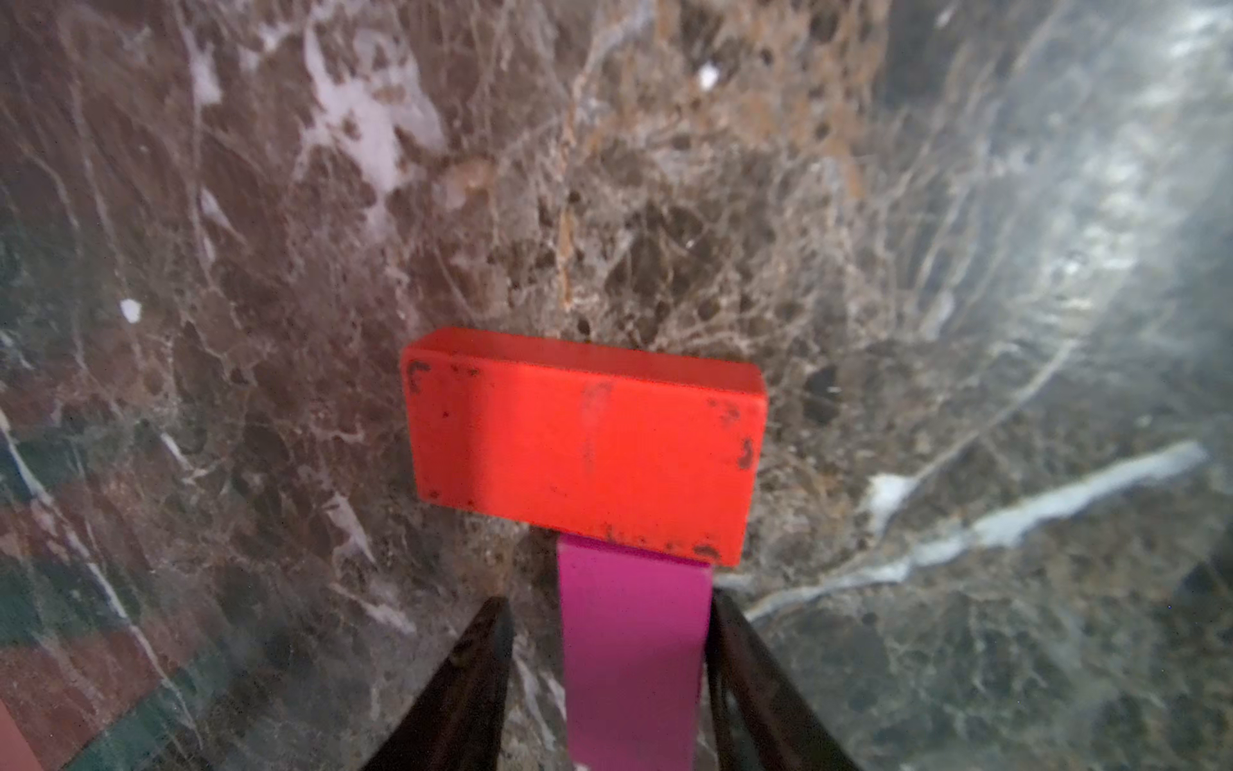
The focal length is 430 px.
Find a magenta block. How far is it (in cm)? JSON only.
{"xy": [635, 654], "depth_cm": 8.4}
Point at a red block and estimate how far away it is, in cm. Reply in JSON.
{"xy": [581, 448], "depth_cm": 7.4}
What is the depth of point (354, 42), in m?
0.07
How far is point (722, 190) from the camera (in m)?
0.07
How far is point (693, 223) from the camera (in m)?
0.07
